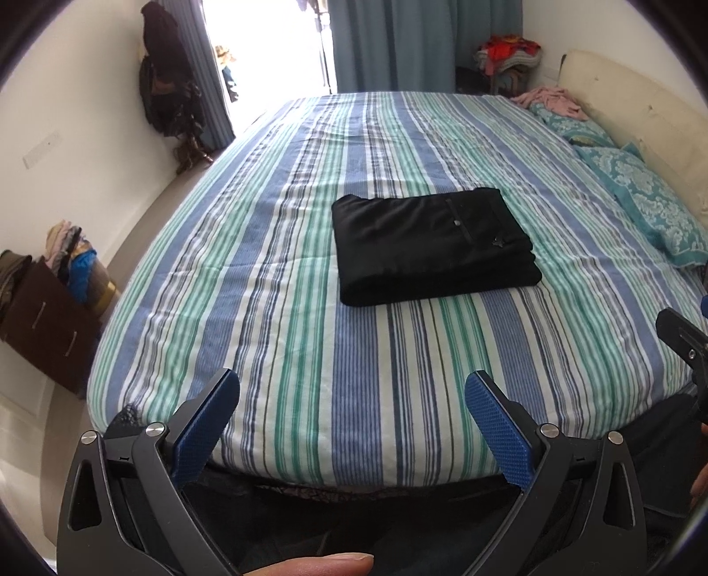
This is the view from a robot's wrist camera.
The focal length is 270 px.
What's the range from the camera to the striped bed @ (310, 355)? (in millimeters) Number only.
331
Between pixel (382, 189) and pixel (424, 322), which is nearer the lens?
pixel (424, 322)
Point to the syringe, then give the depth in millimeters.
No syringe in view.
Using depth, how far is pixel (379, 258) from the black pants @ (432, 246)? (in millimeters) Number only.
80
